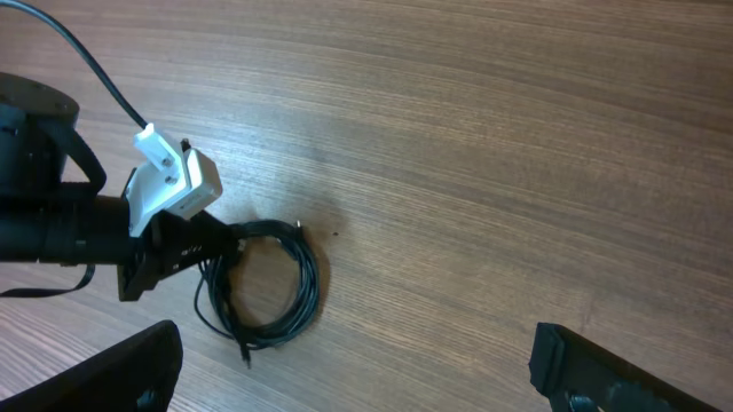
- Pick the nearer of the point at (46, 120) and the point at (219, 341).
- the point at (46, 120)
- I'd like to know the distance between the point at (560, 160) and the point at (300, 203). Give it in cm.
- ~25.9 centimeters
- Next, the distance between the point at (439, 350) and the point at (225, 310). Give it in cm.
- ~22.0 centimeters
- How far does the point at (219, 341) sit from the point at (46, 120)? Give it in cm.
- ~25.8 centimeters
